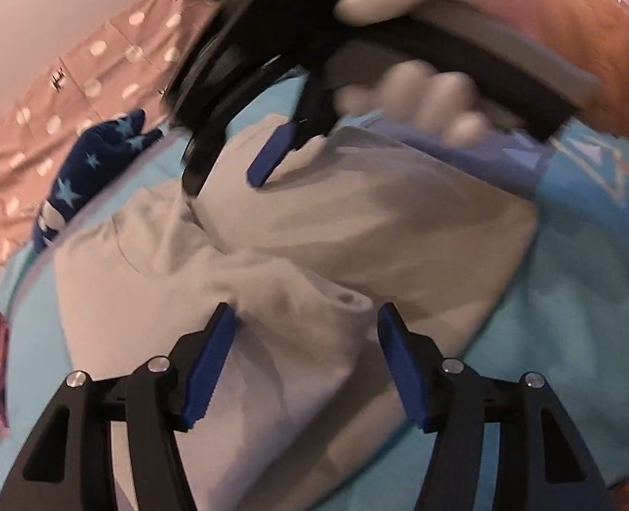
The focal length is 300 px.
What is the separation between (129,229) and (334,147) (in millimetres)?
190

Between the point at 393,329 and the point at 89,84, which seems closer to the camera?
the point at 393,329

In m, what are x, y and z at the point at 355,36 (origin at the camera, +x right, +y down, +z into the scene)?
(0.018, -0.091, 0.099)

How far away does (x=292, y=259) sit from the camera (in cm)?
17.3

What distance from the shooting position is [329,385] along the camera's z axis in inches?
4.53

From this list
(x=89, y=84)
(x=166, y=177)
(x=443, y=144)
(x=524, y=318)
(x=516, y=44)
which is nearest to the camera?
(x=516, y=44)

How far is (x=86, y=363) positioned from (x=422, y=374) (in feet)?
0.653

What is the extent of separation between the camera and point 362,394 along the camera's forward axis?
11.8 centimetres

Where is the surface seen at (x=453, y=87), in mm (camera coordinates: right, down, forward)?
(53, -61, 89)

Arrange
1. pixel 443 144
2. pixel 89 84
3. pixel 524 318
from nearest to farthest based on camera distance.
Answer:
pixel 524 318 → pixel 443 144 → pixel 89 84

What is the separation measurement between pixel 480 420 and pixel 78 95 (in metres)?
1.275

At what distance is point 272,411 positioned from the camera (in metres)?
0.111

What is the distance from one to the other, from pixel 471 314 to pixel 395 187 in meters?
0.095

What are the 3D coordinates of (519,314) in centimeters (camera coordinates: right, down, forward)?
(10.7, 3.3, 12.5)

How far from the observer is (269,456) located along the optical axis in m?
0.105

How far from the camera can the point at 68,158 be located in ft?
1.159

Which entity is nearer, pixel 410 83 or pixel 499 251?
pixel 410 83

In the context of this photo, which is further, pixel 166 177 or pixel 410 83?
pixel 166 177

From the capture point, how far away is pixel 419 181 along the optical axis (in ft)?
0.595

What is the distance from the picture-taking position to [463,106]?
0.303 ft

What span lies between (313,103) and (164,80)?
0.933m

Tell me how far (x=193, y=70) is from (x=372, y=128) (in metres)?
0.202

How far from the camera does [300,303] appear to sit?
129 millimetres
